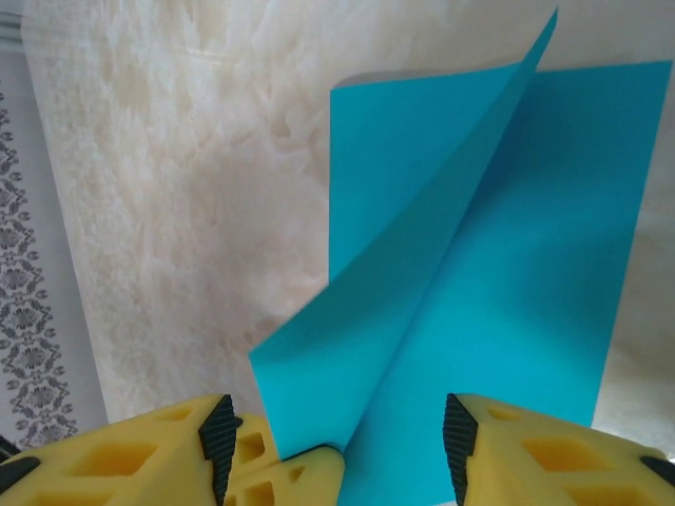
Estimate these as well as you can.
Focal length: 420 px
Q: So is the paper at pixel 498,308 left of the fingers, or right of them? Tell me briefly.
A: The paper at pixel 498,308 lies to the gripper's right.
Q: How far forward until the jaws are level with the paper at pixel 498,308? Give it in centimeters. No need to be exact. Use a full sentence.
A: Counting only the direction the gripper points, the paper at pixel 498,308 is ahead of the jaw tips by 3 cm.
